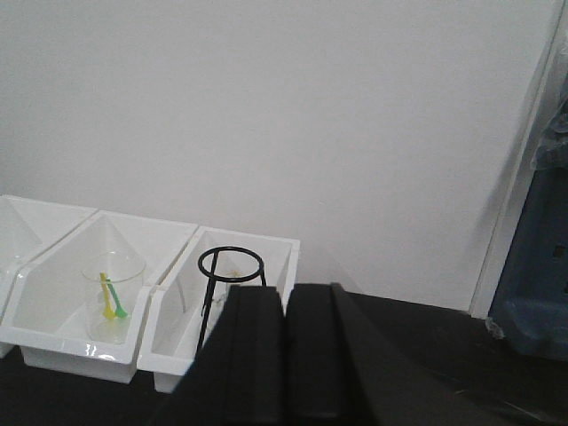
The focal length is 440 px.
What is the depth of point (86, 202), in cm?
75.5
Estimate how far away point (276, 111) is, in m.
0.659
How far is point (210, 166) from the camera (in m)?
0.703
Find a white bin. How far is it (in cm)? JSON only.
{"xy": [44, 319], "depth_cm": 54.7}
